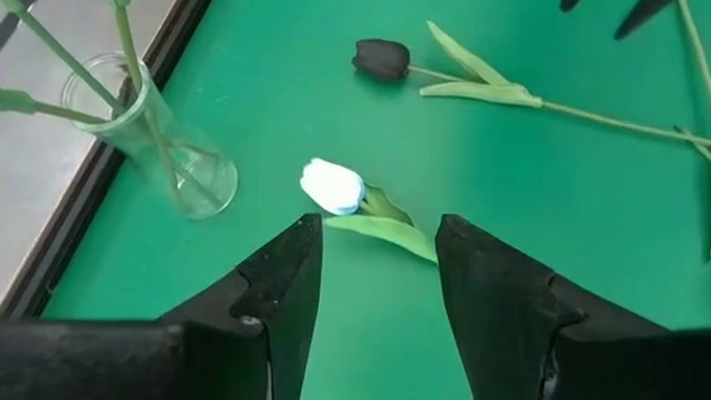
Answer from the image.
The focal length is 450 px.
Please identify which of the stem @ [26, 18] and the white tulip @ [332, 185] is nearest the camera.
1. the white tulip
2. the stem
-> 2.
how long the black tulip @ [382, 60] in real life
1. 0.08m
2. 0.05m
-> 2.
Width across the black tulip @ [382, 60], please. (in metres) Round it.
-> 0.03m
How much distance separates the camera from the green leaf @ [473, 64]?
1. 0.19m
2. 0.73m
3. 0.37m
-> 3.
